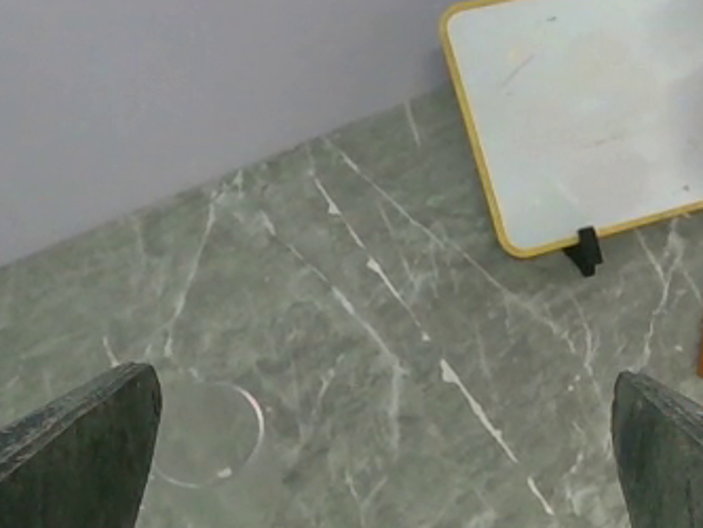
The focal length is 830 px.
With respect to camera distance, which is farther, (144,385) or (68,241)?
(68,241)

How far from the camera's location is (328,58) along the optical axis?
2.411 ft

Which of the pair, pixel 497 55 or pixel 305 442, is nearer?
pixel 305 442

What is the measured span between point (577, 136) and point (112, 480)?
1.973 feet

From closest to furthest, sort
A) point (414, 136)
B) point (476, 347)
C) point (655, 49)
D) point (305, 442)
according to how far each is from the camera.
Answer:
point (305, 442) < point (476, 347) < point (655, 49) < point (414, 136)

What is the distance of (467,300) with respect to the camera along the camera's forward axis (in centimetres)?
66.4

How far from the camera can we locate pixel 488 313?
654 mm

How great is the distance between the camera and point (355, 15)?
28.23 inches

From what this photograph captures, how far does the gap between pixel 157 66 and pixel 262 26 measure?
91mm

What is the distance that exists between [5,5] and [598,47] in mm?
452

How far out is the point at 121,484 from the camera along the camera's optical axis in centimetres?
13.0

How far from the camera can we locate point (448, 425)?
596 mm

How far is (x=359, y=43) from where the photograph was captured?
29.13 inches

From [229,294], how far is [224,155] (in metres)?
0.144

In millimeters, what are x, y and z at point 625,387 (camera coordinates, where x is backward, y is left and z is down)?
(-145, -49, 22)

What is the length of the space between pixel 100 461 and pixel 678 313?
0.597m

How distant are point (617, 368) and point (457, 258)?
6.29 inches

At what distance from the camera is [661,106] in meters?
0.682

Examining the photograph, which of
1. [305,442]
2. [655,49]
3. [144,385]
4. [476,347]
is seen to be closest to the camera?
[144,385]

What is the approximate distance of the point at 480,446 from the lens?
1.915ft

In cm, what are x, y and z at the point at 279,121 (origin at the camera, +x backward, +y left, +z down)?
(-75.9, 6.4, -12.9)

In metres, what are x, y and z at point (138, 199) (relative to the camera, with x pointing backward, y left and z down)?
(-0.746, 0.189, -0.057)

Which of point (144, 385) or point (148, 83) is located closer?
point (144, 385)
